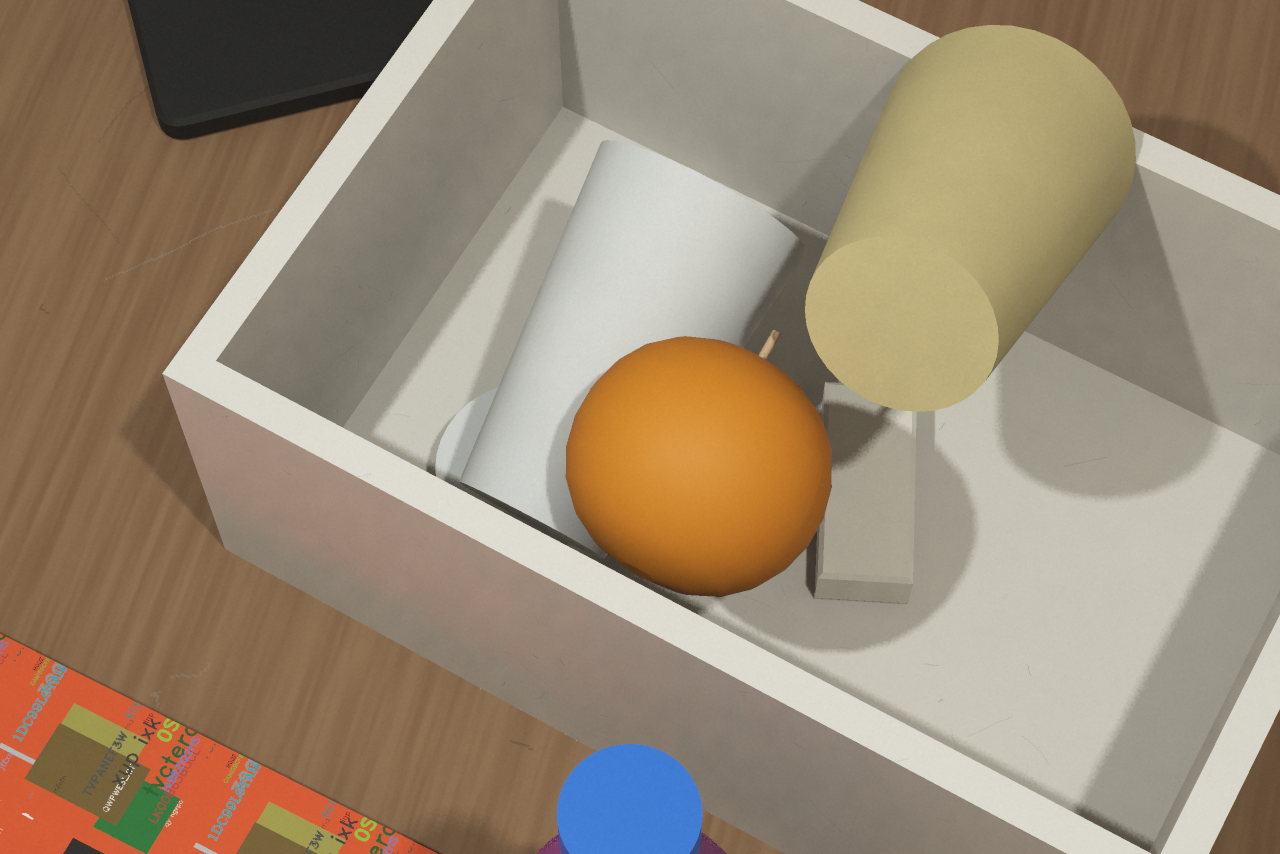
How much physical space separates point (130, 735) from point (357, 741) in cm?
6.8

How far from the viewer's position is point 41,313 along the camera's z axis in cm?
85.9

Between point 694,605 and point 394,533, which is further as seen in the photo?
point 694,605

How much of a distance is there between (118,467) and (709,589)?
0.227m

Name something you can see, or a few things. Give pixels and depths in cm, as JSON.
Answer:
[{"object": "block", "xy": [867, 500], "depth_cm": 80.7}]

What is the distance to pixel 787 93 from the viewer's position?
0.809 m

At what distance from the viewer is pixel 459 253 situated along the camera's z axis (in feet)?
2.830

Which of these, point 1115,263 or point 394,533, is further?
point 1115,263

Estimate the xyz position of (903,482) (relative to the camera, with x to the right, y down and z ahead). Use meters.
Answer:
(0.080, 0.017, 0.809)

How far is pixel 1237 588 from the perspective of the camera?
2.670 feet

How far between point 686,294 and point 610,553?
0.081 meters

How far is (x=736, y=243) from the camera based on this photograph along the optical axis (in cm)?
74.5

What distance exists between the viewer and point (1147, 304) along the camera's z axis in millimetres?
801

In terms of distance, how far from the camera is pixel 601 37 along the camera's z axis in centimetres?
83.9

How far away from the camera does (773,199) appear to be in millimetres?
867

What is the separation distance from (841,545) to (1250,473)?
0.135m

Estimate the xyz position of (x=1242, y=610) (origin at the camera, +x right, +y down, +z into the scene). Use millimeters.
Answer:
(184, 56, 811)

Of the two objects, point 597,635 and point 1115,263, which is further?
point 1115,263
